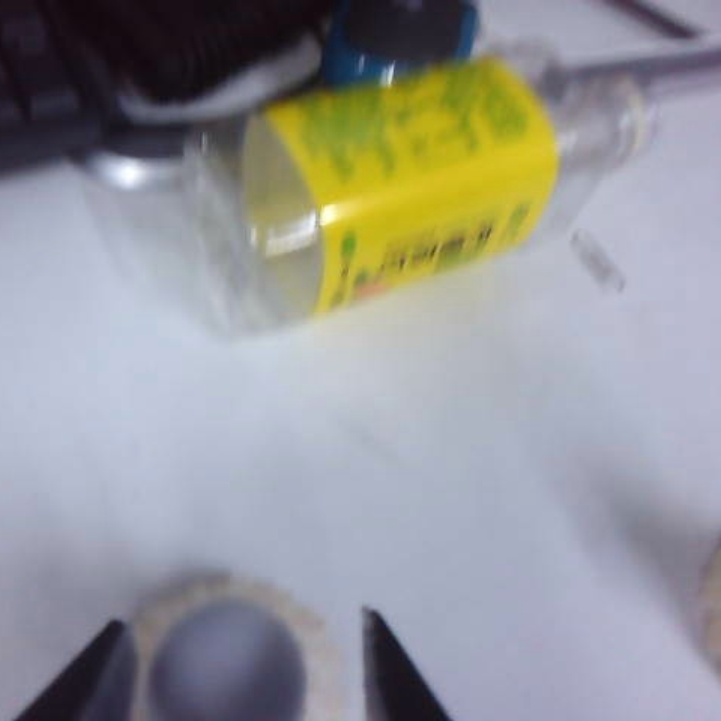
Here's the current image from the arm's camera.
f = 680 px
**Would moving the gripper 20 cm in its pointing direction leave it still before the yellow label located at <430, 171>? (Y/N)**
N

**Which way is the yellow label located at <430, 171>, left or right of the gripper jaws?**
Right, I think.

